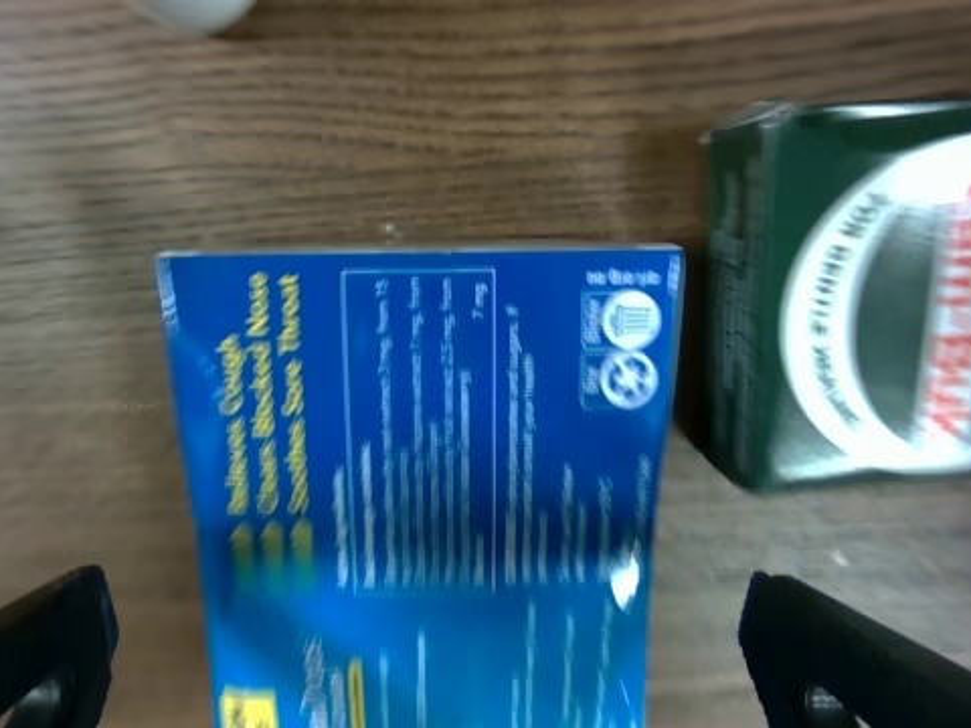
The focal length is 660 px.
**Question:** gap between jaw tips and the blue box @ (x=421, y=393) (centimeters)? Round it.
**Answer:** 3 cm

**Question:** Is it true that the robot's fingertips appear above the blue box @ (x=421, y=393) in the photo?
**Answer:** no

